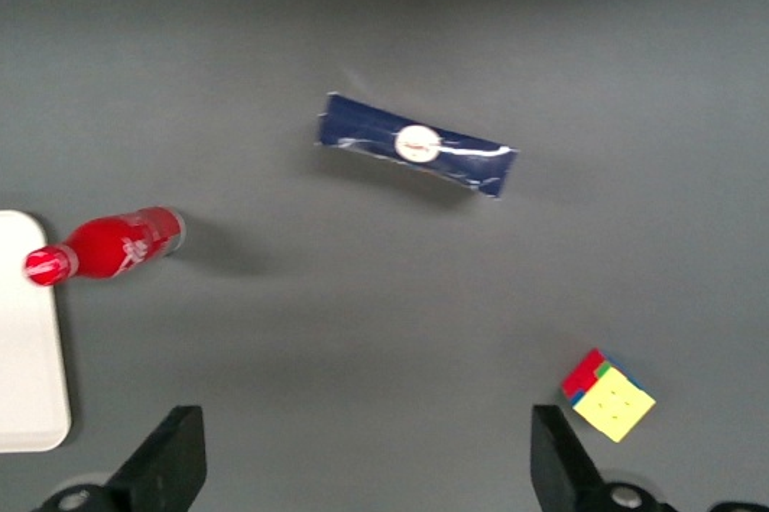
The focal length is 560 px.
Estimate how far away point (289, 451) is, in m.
0.615
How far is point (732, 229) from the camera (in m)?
0.570
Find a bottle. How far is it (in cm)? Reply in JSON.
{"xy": [106, 246], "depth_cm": 45.8}
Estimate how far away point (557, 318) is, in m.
0.588
